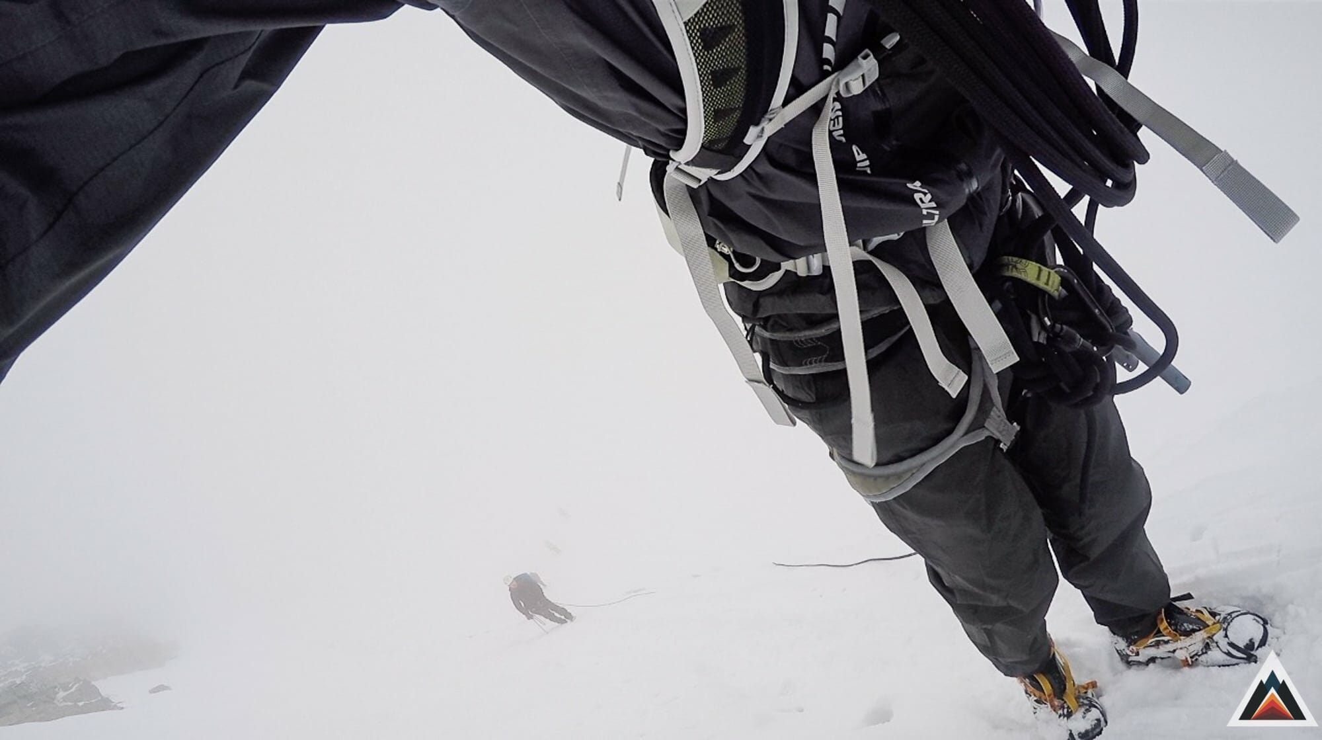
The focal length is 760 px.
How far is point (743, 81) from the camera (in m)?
0.85
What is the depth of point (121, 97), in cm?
64.3
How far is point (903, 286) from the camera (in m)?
1.04
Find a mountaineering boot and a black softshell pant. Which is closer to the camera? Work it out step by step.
Mountaineering boot: at (1196, 637), depth ≈ 142.0 cm
Black softshell pant: at (1007, 504), depth ≈ 120.7 cm
Depths: 120.7 < 142.0
Closer to the camera: black softshell pant
